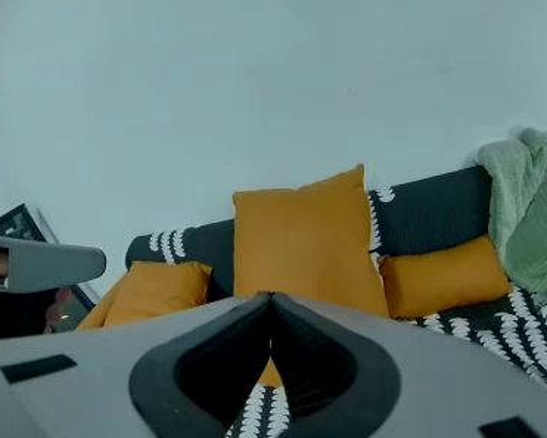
What is the depth value of the surface at [126, 2]?
=> Somewhere near 421mm.
How far back is the surface at [168, 133] relative to the surface at [440, 145], as seen by the camera?
=> It's 110mm deeper.
Give me the range from the camera to the surface at [384, 165].
=> I'd estimate 600mm.
Is the surface at [239, 90] at a shallower depth than the surface at [143, 247]? (Y/N)
=> Y.
Give the depth of the surface at [90, 269] relative to the camera.
=> 147mm.
